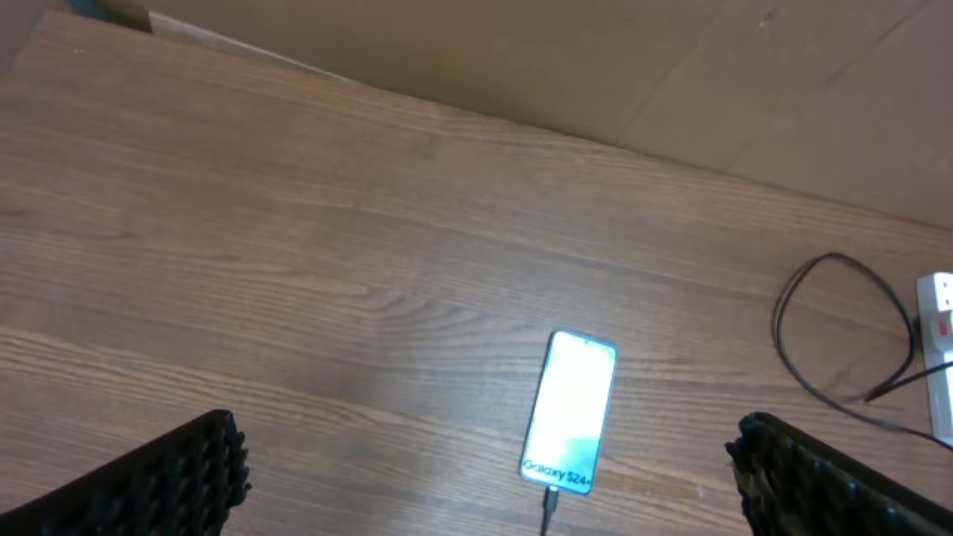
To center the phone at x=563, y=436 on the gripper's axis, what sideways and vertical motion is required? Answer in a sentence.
Shift 8.8 cm right and 30.4 cm down.
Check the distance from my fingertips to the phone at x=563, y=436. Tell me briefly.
About 43.8 cm from the phone at x=563, y=436.
